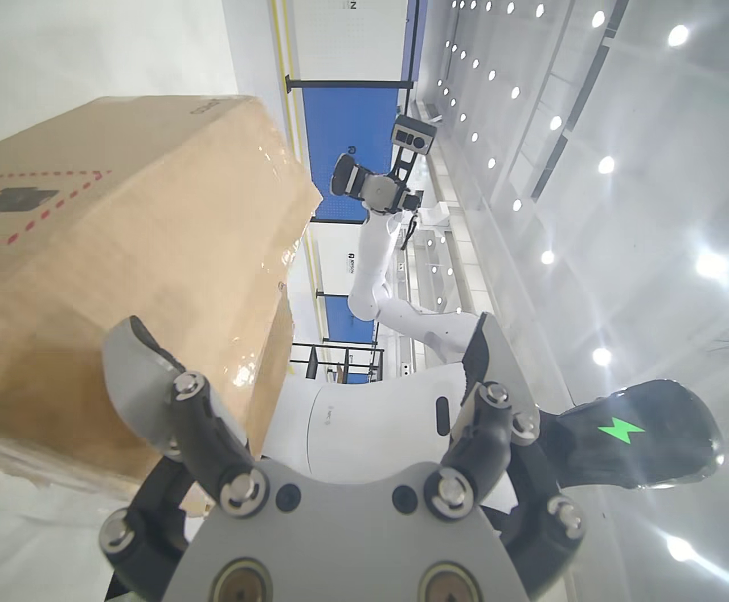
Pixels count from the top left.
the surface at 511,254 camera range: 16.6 feet
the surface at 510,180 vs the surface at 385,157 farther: the surface at 510,180
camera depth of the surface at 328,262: 12.9 feet
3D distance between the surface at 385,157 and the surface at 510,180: 11.8 feet
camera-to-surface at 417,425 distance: 1.6 feet
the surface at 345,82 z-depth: 7.7 feet
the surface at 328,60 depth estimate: 7.3 feet
